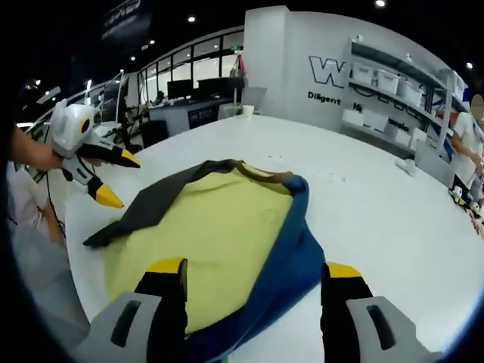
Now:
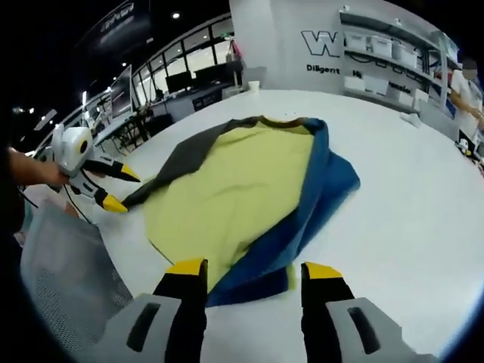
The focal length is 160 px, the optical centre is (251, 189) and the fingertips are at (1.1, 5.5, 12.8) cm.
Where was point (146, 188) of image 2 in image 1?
[110, 231]
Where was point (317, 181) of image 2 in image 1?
[277, 273]
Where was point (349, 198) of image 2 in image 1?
[308, 295]
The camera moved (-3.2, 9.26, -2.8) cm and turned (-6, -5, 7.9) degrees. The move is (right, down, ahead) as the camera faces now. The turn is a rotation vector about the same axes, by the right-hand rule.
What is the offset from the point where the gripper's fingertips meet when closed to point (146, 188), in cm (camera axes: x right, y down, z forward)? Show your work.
Match in image 1: (110, 231)
Lens distortion: too large to triangulate
Depth by eye ~ 25.6 cm
Right of the camera ~ -19.8 cm
Down from the camera ~ -0.1 cm
Offset = (right, down, depth) - fingertips = (-19.8, -0.1, 25.6) - (1.1, 5.5, 12.8) = (-20.9, -5.6, 12.8) cm
Between the fingers? no
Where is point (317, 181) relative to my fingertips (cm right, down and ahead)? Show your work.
Match in image 1: (277, 273)
Lens distortion: too large to triangulate
Depth by eye ~ 19.3 cm
Right of the camera ~ 8.5 cm
Down from the camera ~ -0.9 cm
Offset = (right, down, depth) - fingertips = (8.5, -0.9, 19.3) - (1.1, 5.5, 12.8) = (7.4, -6.4, 6.5) cm
Between the fingers? no
